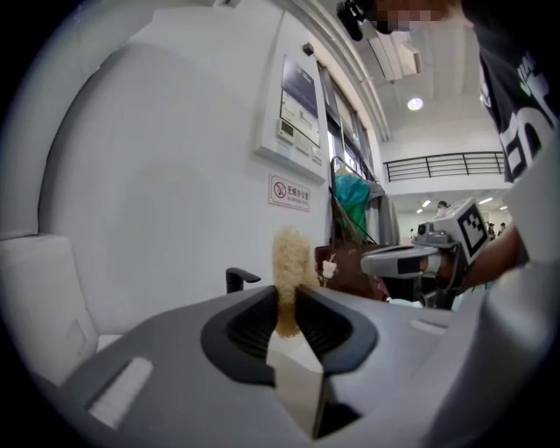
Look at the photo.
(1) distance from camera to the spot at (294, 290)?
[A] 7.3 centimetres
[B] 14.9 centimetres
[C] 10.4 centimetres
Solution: C
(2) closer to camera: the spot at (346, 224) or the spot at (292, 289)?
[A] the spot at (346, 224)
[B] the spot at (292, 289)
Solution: B
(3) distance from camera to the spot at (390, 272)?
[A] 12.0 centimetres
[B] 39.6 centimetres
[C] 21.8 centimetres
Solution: A
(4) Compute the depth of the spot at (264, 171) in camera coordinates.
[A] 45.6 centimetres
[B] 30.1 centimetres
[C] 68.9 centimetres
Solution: A
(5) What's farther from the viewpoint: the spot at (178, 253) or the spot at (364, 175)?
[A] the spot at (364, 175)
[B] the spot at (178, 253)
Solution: A
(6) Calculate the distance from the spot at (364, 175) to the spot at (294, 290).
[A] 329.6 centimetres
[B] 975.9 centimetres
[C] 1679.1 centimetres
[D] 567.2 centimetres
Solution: A
